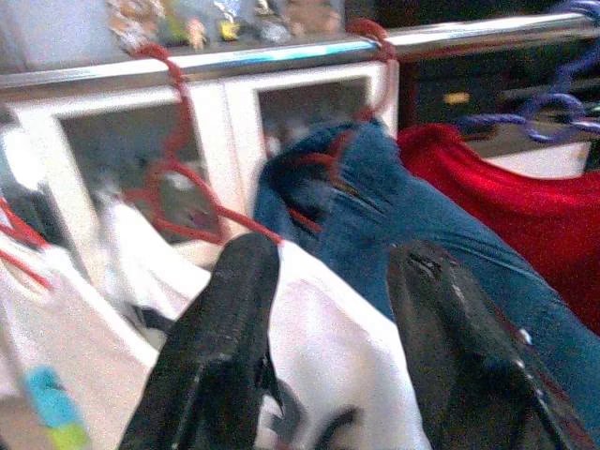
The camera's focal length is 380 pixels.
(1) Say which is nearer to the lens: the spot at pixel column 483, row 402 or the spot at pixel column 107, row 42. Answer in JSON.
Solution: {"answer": "spot at pixel column 483, row 402"}
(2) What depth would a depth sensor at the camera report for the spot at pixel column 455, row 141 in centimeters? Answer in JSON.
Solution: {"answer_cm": 28.8}
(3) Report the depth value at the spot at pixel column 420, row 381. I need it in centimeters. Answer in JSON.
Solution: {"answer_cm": 8.1}
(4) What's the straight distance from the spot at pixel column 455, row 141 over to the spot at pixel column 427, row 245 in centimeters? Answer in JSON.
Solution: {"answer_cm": 22.4}
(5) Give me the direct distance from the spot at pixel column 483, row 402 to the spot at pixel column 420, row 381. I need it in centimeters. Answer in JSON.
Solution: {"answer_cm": 2.0}
